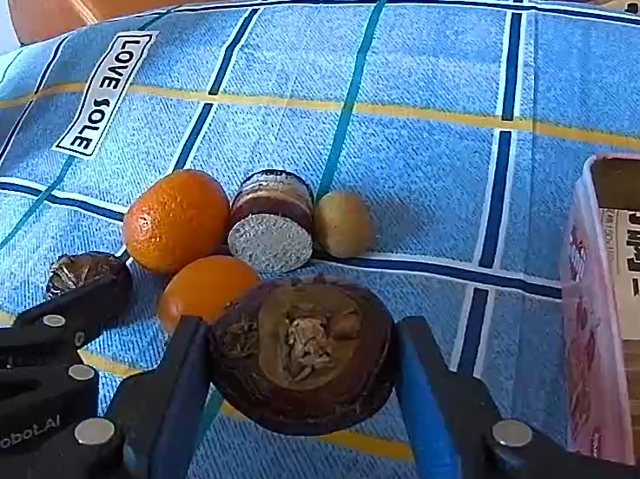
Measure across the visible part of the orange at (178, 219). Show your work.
Real size ~ 4.6 cm
Endpoints: (127, 247), (225, 195)
Size in the image = sqrt((225 - 127)**2 + (247 - 195)**2) = 111 px
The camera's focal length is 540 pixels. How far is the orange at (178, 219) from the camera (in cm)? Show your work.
Distance = focal length * real size / size in the image = 540 * 4.6 / 111 = 22.4 cm
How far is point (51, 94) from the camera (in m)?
0.335
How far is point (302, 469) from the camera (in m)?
0.144
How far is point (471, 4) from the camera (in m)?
0.271
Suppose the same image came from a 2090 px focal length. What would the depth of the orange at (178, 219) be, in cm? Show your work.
Distance = focal length * real size / size in the image = 2090 * 4.6 / 111 = 86.6 cm
